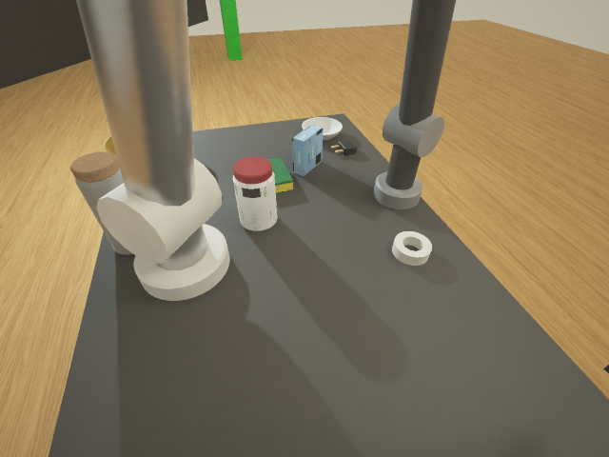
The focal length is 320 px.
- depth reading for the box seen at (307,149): 64 cm
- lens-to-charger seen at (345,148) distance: 72 cm
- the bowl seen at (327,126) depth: 82 cm
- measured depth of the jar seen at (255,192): 48 cm
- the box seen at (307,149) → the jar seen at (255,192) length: 20 cm
